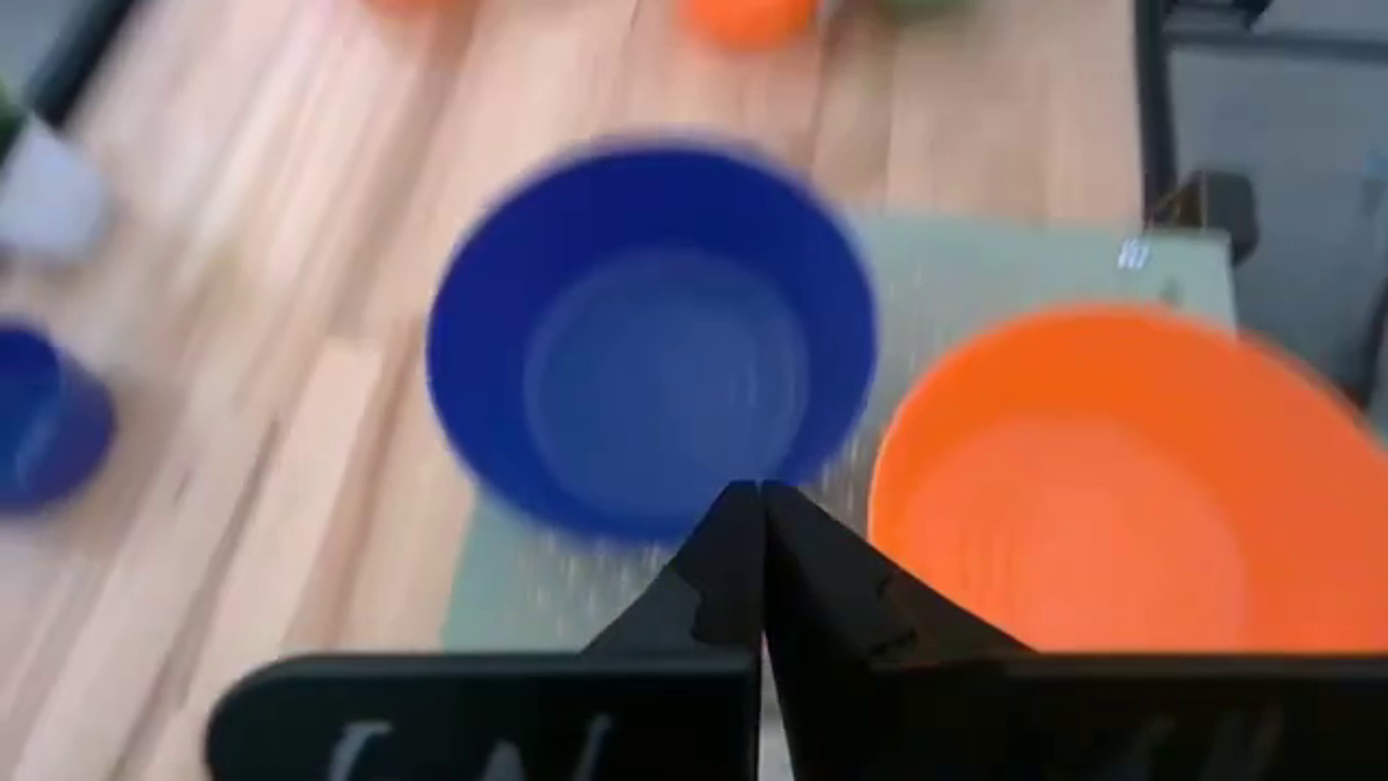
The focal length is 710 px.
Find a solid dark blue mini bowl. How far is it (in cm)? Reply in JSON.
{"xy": [653, 328], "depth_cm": 22.9}
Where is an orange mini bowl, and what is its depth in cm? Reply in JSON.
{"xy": [1131, 478], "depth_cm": 19.6}
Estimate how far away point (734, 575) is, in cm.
7.3
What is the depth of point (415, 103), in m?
0.482
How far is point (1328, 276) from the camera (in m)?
0.591
